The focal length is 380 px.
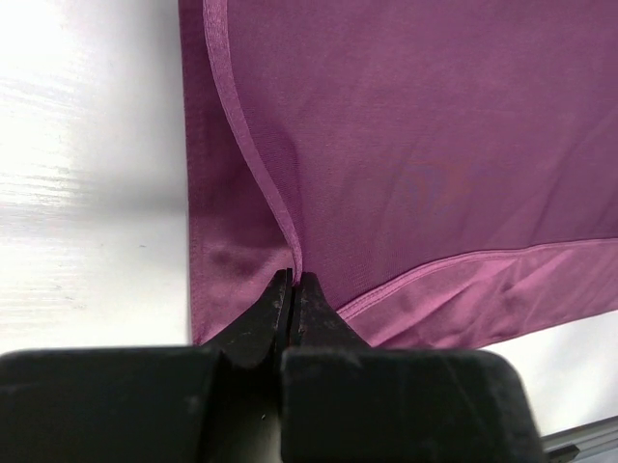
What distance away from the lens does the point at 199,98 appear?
14.5cm

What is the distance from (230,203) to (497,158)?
0.536 ft

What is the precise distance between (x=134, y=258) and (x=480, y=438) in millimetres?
162

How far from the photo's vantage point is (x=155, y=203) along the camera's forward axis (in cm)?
15.6

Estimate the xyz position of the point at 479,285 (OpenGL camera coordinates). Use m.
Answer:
(0.126, -0.037, -0.282)

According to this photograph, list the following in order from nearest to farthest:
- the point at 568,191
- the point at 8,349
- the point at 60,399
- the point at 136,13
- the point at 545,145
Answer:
1. the point at 60,399
2. the point at 136,13
3. the point at 8,349
4. the point at 545,145
5. the point at 568,191

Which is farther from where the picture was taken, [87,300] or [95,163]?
[87,300]

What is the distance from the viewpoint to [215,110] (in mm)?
150

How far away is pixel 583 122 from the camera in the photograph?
241mm

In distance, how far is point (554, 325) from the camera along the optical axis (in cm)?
36.1

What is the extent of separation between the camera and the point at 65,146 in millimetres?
134

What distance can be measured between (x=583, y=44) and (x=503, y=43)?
0.06 metres

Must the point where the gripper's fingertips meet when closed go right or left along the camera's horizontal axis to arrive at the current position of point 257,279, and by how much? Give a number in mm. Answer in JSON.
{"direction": "left", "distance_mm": 22}

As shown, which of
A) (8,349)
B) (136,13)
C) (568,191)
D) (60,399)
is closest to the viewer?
(60,399)

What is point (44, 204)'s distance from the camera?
0.14 metres

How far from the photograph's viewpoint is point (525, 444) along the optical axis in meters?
0.03

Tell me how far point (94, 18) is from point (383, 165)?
0.14 m

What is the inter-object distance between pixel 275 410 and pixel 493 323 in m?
0.30

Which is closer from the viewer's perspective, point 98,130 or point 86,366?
point 86,366

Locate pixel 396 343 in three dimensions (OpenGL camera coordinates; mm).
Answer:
(62, -78, -275)

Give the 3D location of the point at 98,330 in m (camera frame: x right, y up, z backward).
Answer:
(-0.099, -0.043, -0.174)

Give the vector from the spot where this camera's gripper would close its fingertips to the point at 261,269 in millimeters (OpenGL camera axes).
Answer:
(-20, -1, -46)

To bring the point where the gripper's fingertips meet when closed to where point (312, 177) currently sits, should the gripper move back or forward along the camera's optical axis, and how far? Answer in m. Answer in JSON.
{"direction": "forward", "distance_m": 0.032}

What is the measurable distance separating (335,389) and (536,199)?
0.28 m

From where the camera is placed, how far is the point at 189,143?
0.496 ft

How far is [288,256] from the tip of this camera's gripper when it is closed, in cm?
4.9

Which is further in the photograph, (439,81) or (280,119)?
(439,81)
